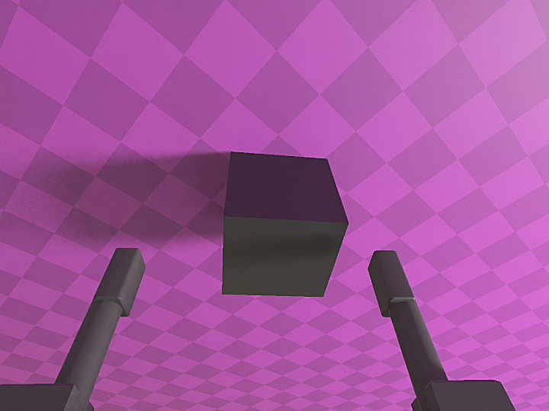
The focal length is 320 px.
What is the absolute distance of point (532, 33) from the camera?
0.143m

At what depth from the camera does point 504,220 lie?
0.216m

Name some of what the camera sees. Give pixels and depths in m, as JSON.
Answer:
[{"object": "cube", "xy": [280, 225], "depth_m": 0.137}]

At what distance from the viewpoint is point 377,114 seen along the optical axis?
0.164 meters

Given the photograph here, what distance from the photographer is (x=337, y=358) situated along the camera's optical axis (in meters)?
0.328

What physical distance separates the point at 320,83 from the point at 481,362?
1.193ft

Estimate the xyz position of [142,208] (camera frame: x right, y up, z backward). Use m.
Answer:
(-0.079, -0.002, -0.194)

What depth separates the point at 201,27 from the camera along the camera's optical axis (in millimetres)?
135

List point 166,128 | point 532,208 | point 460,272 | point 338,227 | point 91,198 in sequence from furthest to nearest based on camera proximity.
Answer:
point 460,272 → point 532,208 → point 91,198 → point 166,128 → point 338,227

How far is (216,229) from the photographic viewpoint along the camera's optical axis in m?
0.208

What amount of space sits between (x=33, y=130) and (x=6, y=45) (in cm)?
3.9

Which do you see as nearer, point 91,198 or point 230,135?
point 230,135

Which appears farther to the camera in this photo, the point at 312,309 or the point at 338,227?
the point at 312,309

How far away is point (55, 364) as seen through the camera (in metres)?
0.308

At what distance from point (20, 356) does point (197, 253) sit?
0.220 metres

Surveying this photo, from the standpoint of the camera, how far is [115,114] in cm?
15.7

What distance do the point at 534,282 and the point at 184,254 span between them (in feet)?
0.906

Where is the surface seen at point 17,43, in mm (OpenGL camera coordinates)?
(-107, 68, -136)
